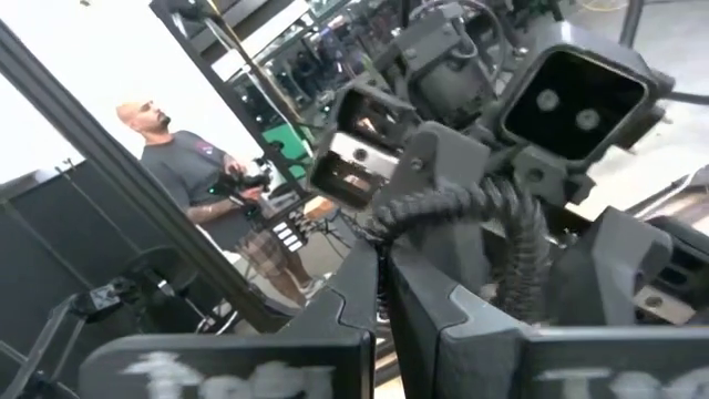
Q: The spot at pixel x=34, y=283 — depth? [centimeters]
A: 212.0 centimeters
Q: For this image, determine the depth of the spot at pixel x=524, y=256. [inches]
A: 4.6 inches
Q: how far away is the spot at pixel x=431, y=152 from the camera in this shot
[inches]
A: 5.4 inches
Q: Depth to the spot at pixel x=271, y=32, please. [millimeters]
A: 4309 millimeters
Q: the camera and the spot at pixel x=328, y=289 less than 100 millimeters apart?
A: yes
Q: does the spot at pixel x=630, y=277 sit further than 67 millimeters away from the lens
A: yes
